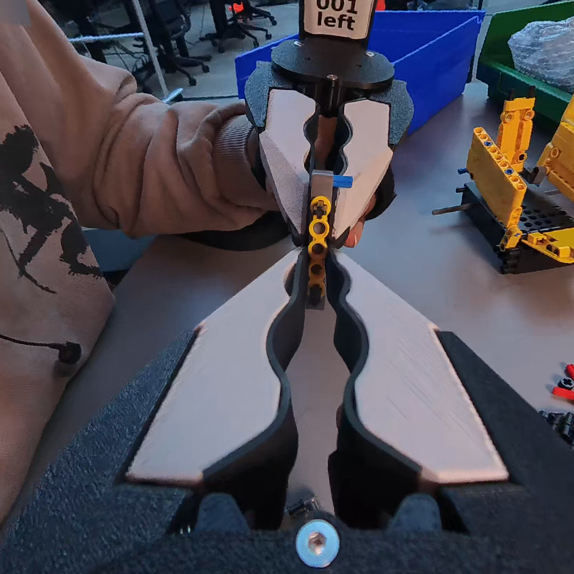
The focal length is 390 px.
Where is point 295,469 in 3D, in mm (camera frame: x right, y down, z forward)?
(6, 98, 207)

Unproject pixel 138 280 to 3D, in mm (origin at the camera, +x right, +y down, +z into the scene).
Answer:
(-127, -5, 355)

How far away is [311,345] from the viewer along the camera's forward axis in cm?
26.8

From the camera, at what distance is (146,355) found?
28.8 cm

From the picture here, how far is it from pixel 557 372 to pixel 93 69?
0.422 m

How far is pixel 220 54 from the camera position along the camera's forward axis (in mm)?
4121

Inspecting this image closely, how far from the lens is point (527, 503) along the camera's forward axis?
0.184 ft

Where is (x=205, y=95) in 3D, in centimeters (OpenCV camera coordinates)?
(-62.0, -151.7, 320.2)

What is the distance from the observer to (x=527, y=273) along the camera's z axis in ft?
0.930

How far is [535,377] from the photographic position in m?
0.220

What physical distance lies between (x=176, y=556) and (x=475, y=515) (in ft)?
0.140

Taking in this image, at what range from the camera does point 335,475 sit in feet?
0.655

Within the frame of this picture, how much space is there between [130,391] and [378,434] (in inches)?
1.97

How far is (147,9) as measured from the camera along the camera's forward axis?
322.8 centimetres

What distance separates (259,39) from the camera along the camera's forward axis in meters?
4.355
